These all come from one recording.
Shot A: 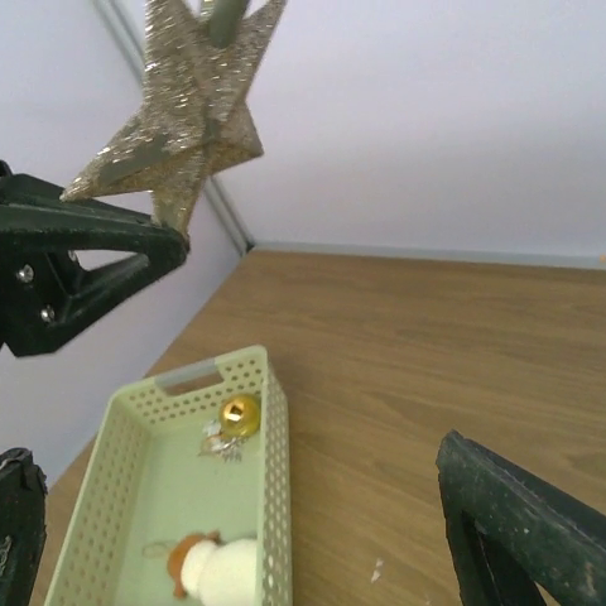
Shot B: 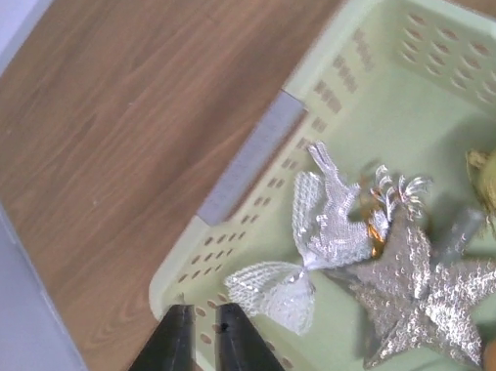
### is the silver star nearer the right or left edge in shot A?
left

